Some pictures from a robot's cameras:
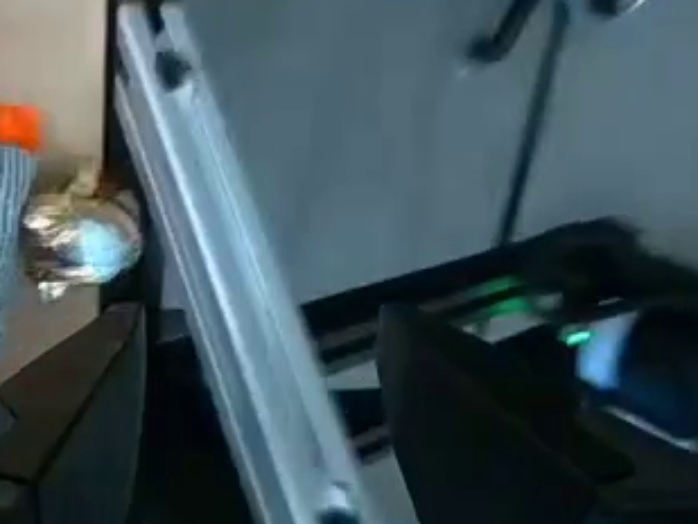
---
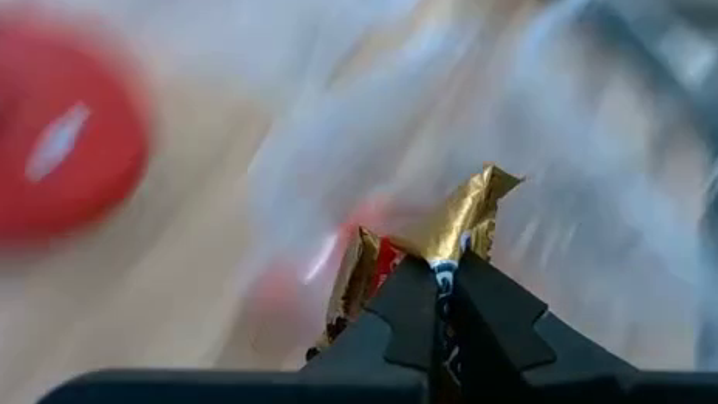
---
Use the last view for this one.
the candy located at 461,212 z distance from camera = 0.101 m
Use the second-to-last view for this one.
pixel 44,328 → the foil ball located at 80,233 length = 0.033 m
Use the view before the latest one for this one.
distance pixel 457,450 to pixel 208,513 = 0.107 m
